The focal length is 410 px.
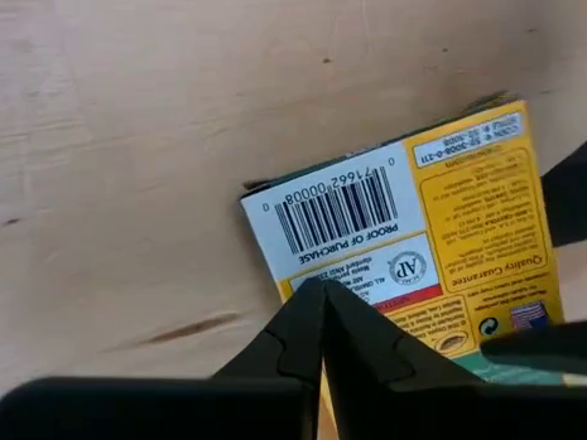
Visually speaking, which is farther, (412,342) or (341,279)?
(341,279)

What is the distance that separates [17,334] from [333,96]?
97mm

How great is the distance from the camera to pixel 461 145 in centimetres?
9.7

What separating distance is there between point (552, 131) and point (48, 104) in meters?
0.18

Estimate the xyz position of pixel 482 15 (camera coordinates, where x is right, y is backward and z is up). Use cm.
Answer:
(6.5, -14.2, 7.0)

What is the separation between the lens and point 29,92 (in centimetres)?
8.1

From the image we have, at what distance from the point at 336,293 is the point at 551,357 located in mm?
51

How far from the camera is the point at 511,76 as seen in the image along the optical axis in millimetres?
153

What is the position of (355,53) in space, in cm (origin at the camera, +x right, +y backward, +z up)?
(1.8, -11.8, 4.8)

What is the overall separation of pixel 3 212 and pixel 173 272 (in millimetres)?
38

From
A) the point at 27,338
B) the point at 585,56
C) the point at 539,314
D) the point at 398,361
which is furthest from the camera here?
the point at 585,56

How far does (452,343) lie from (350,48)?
85mm

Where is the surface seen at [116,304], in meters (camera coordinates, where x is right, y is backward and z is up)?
(-0.041, -0.093, -0.020)

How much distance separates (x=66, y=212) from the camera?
86 mm

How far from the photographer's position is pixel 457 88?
0.14 metres

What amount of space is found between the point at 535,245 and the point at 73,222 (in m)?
0.11

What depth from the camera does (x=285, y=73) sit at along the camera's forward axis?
0.355 feet

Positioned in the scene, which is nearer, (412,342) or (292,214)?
(412,342)

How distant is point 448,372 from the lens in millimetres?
61

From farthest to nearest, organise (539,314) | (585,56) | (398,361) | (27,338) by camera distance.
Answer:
(585,56) > (539,314) > (27,338) > (398,361)

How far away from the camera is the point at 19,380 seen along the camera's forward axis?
8.5 centimetres

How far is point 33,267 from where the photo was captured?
0.08 m
